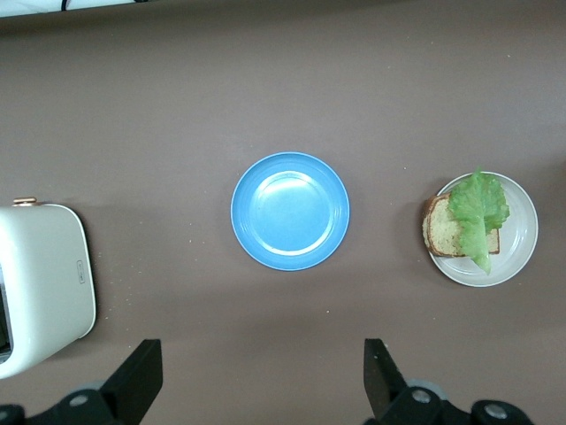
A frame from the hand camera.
Operator: Does the right half of the photo contain more or less of the toaster than the left half?
Robot: less
Operator: The toaster never gets reached by a sideways scan starting at the image centre if the scan goes which way, right or left?
Robot: right
